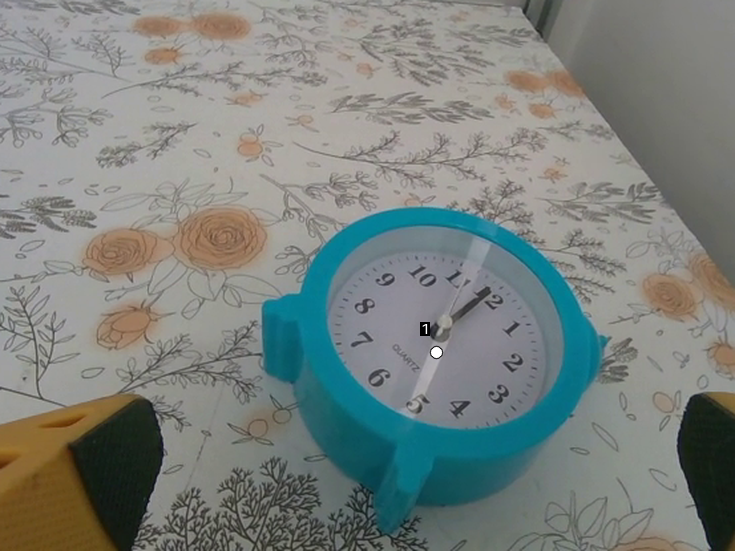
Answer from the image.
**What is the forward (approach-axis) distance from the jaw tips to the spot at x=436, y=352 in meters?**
About 0.08 meters

